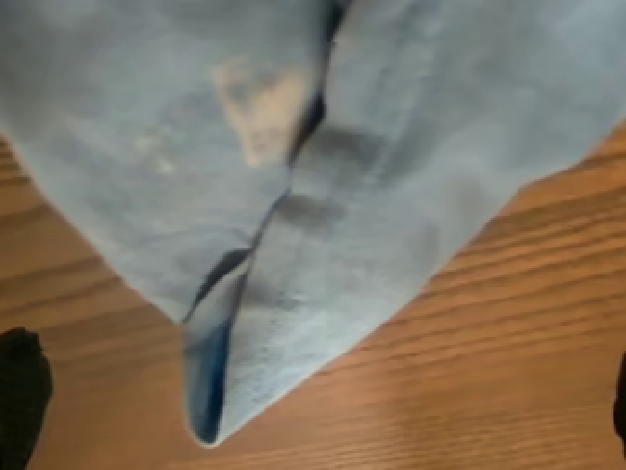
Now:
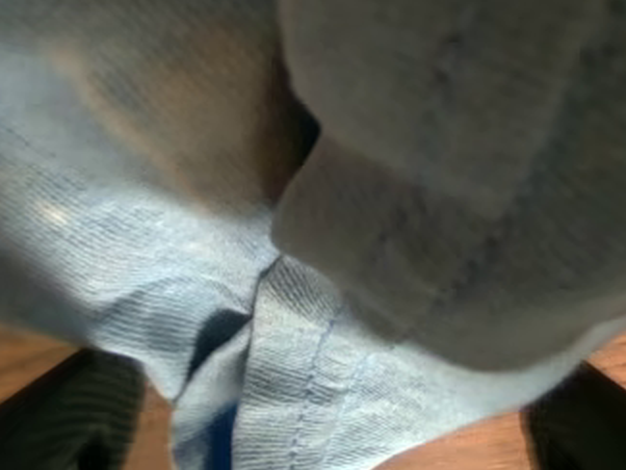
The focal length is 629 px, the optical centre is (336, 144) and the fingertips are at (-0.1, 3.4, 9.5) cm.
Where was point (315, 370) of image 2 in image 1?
[287, 286]
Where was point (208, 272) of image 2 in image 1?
[233, 220]
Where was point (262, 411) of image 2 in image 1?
[253, 313]
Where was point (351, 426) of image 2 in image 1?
[304, 335]
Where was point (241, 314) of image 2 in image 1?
[245, 250]
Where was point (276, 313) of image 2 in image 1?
[276, 232]
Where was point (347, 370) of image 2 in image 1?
[308, 284]
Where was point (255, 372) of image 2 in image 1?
[250, 288]
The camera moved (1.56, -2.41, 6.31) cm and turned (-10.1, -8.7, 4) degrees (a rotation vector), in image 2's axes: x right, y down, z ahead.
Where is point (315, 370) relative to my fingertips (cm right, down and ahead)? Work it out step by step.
Same point in image 1: (287, 286)
Lens distortion: small
With the camera's turn undone = (287, 286) rotated by (10.1, 8.7, -4) degrees = (389, 172)
Shift in y = 172 - 370 = -198 px
Pixels from centre = 172 - 144 = 28 px
Depth = (focal length * move down - pixels from centre * move ahead) / shift = (629 * (-2.41) - 28 * 6.31) / (-198) = (-1515.89 - 176.68) / (-198) = -1692.57 / (-198) = 8.5 cm
Right of the camera = (x - centre x) * depth / focal length = (315 - 336) * 8.5 / 629 = -0.3 cm
Down from the camera = (y - centre y) * depth / focal length = (370 - 144) * 8.5 / 629 = 3.1 cm
From the fingertips = (right, down, depth) - fingertips = (-0.3, 3.1, 8.5) - (-0.1, 3.4, 9.5) = (-0.2, -0.3, -1.0) cm
Would the fingertips close on that exact spot? yes
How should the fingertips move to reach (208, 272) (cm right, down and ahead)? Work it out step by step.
Same point in image 1: (233, 220)
Lens distortion: small
With the camera's turn undone = (233, 220) rotated by (10.1, 8.7, -4) degrees = (332, 112)
Shift in y = 112 - 272 = -160 px
Pixels from centre = 112 - 144 = -32 px
Depth = (focal length * move down - pixels from centre * move ahead) / shift = (629 * (-2.41) - (-32) * 6.31) / (-160) = (-1515.89 - (-201.92)) / (-160) = -1313.97 / (-160) = 8.2 cm
Right of the camera = (x - centre x) * depth / focal length = (208 - 336) * 8.2 / 629 = -1.7 cm
Down from the camera = (y - centre y) * depth / focal length = (272 - 144) * 8.2 / 629 = 1.7 cm
From the fingertips = (right, down, depth) - fingertips = (-1.7, 1.7, 8.2) - (-0.1, 3.4, 9.5) = (-1.6, -1.7, -1.3) cm
Would the fingertips close on that exact spot? no
